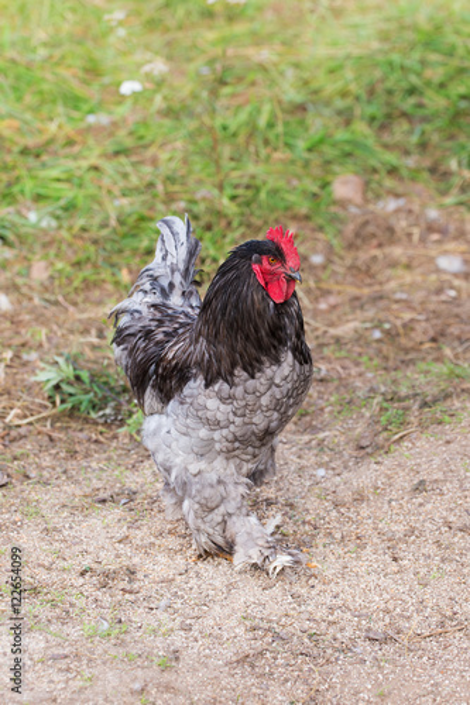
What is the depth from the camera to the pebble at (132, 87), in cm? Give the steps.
Opposite edges: (118, 92), (141, 84)
Physical size parallel to the image plane ≈ 17.7 cm
Apparent size = √((141 - 118)² + (92 - 84)²) = 24 px
Focal length ≈ 780 px
Distance from the camera = focal length × physical size / apparent size = 780 × 17.7 / 24 = 575.2 cm
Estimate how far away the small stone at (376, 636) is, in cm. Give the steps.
Opposite edges: (364, 633), (386, 639)
Physical size parallel to the image plane ≈ 9.8 cm
Apparent size = √((386 - 364)² + (639 - 633)²) = 23 px
Distance from the camera = focal length × physical size / apparent size = 780 × 9.8 / 23 = 332.3 cm
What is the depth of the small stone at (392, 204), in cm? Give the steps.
Opposite edges: (378, 209), (404, 198)
Physical size parallel to the image plane ≈ 26.6 cm
Apparent size = √((404 - 378)² + (209 - 198)²) = 28 px
Distance from the camera = focal length × physical size / apparent size = 780 × 26.6 / 28 = 741.0 cm
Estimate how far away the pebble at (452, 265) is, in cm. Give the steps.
Opposite edges: (436, 264), (465, 264)
Physical size parallel to the image plane ≈ 24.4 cm
Apparent size = 465 - 436 = 29 px
Distance from the camera = focal length × physical size / apparent size = 780 × 24.4 / 29 = 656.3 cm
